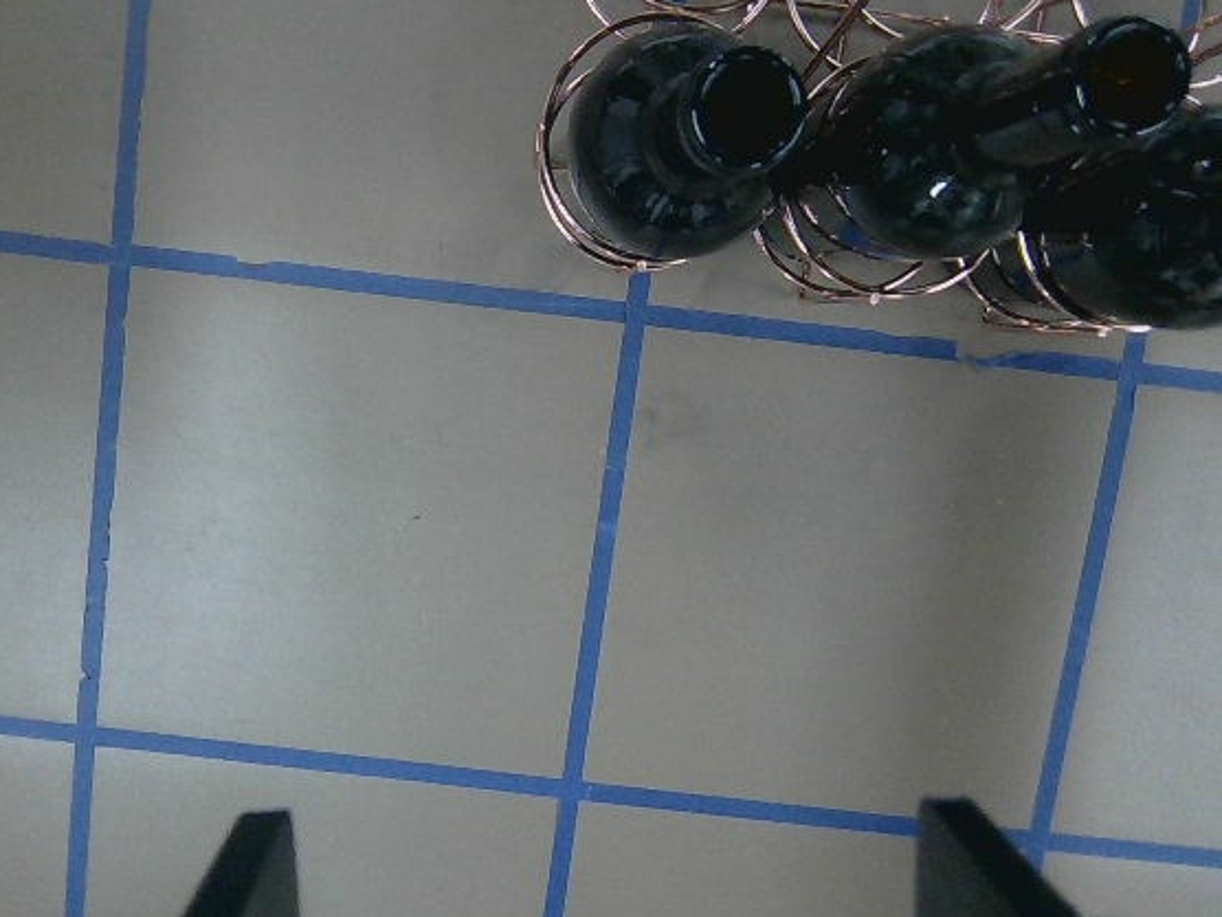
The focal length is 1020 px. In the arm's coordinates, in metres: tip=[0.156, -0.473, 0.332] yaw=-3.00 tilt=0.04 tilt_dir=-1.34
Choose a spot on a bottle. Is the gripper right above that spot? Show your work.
Bottle: at (686, 115)
Spot straight below the gripper: (553, 520)
Offset right in the image ≈ 0.027 m
Offset up in the image ≈ 0.127 m
Image right, in the arm's axes = (cos(yaw), sin(yaw)) = (cos(-3.00), sin(-3.00)) = (-0.990, -0.141)
Image up, in the arm's axes = (-sin(yaw), cos(yaw)) = (0.141, -0.990)
Move = offset right × image right + offset up × image up = 0.027 × (-0.990, -0.141) + 0.127 × (0.141, -0.990) = (-0.009, -0.130) m
New position = tip + move = (0.156, -0.473) + (-0.009, -0.130) = (0.147, -0.603) m
Length of the move = √((-0.009)² + (-0.130)²) = 0.130 m
Lined up (within 0.02 m)? 0.130 ≥ 0.02, so no
